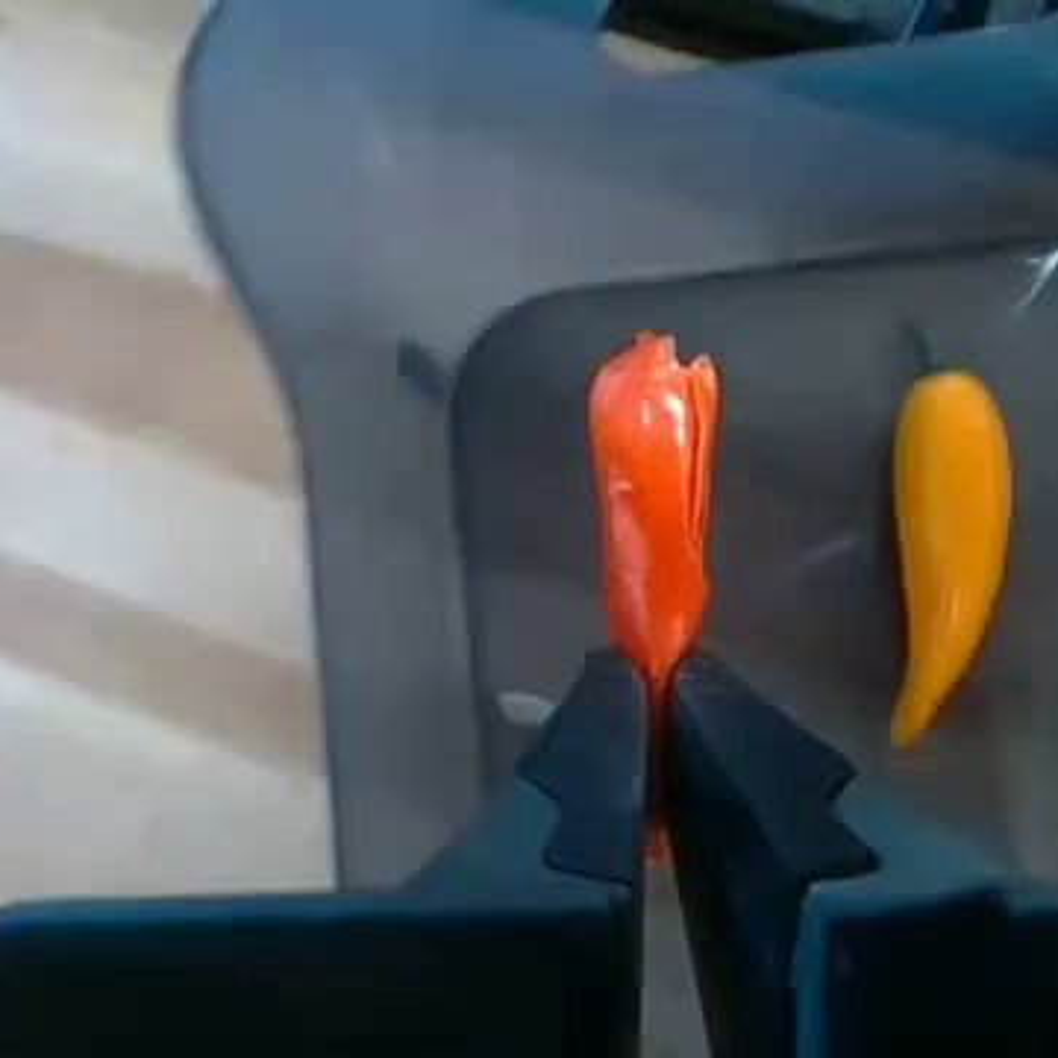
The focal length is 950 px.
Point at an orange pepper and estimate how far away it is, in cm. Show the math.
Location: (947, 548)
Opposite edges: (899, 543), (1005, 544)
Size in pixels = √((1005 − 899)² + (544 − 543)²) = 106 px
True size ≈ 1.6 cm
Depth = focal length × true size ÷ size in pixels = 950 × 1.6 ÷ 106 = 14.3 cm
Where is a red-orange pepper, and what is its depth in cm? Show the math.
Location: (648, 486)
Opposite edges: (601, 523), (706, 523)
Size in pixels = 706 − 601 = 105 px
True size ≈ 1.2 cm
Depth = focal length × true size ÷ size in pixels = 950 × 1.2 ÷ 105 = 10.9 cm
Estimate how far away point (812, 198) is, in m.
0.163
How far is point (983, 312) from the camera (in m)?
0.162
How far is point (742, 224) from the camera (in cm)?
16.4
